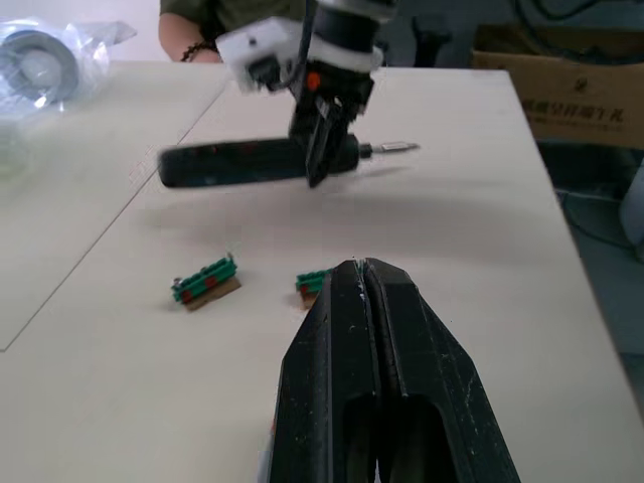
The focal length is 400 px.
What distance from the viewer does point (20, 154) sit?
447 millimetres

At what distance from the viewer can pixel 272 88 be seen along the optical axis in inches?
12.04

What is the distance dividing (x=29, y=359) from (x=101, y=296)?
5.9cm

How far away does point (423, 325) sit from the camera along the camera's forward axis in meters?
0.068

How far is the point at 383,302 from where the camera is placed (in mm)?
73

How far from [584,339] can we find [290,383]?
9.96 inches

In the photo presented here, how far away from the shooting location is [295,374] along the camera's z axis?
0.205ft

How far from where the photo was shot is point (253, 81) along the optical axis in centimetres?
29.6

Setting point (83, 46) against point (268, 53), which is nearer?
point (268, 53)

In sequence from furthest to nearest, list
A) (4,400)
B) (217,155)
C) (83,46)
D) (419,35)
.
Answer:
(419,35) > (83,46) > (217,155) > (4,400)

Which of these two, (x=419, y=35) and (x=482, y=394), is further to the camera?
(x=419, y=35)

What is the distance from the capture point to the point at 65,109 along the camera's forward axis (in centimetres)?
53.7

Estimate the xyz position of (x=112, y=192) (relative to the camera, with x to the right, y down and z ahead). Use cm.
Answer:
(-20.9, -4.8, 38.7)

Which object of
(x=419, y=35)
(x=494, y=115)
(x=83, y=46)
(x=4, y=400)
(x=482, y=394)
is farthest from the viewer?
(x=419, y=35)

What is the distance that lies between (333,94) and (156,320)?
0.204 meters

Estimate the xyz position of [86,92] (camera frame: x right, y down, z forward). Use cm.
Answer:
(-34.6, -21.8, 56.7)

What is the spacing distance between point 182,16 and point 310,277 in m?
0.689

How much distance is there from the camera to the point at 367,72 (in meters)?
0.282

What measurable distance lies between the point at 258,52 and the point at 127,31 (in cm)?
55.5

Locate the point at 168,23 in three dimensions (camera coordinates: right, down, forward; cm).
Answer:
(-28.6, -40.5, 72.2)

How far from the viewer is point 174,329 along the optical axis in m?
0.268

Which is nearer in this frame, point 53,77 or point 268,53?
point 268,53

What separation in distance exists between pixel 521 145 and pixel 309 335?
1.343ft
